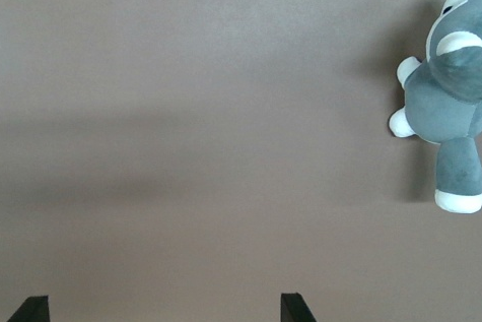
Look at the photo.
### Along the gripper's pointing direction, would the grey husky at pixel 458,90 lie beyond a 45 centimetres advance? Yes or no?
No.

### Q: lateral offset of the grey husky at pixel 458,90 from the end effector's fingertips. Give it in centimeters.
Probably 31.4 centimetres to the right.

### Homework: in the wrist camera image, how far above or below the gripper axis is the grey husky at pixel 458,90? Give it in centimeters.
I'd say 10.3 centimetres up.

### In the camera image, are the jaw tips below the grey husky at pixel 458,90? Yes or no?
Yes.

